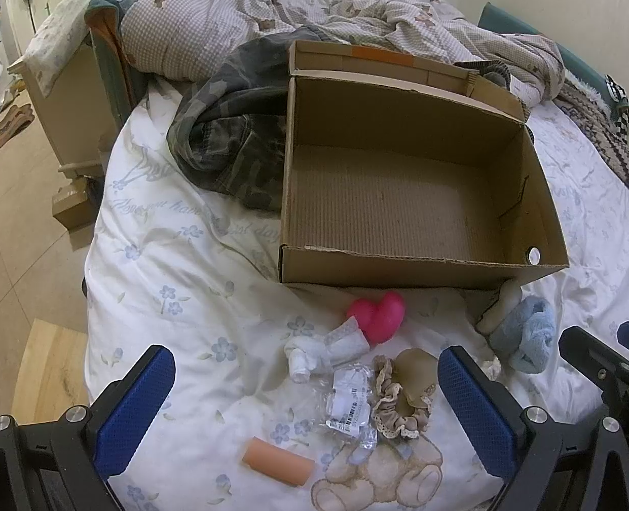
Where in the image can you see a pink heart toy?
(376, 314)

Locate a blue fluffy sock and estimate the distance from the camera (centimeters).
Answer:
(526, 334), 22.8 centimeters

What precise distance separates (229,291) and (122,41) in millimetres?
466

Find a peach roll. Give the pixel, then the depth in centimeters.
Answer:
(278,461), 19.2 centimeters

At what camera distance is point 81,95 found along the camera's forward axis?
0.54m

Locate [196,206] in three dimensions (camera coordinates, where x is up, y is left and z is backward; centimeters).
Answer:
(5.4, 12.8, -32.0)

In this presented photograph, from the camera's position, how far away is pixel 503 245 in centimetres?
34.4

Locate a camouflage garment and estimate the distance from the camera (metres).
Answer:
(229, 139), 0.325 metres

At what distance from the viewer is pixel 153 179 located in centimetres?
34.1

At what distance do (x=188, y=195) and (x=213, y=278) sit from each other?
111 mm

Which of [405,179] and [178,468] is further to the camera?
[405,179]

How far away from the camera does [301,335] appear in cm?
26.2

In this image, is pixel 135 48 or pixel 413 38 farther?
pixel 413 38

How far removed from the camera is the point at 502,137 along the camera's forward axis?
0.32 metres

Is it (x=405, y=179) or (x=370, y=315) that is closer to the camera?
(x=370, y=315)

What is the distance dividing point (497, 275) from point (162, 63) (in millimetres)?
567

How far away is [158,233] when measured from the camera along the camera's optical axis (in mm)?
296

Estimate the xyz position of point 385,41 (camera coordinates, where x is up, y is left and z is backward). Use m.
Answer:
(0.424, -0.144, -0.503)

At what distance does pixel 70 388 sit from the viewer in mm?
447

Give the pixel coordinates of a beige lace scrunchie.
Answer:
(404,390)

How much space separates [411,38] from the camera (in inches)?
18.90

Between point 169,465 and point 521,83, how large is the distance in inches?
41.71

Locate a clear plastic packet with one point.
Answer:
(348, 400)
